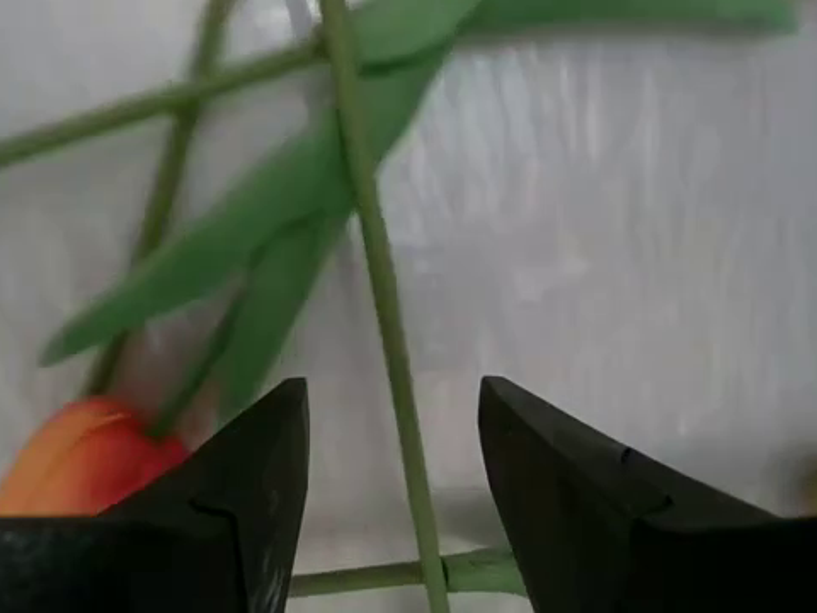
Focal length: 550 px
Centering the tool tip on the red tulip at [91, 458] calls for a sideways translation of 6 cm to the left.
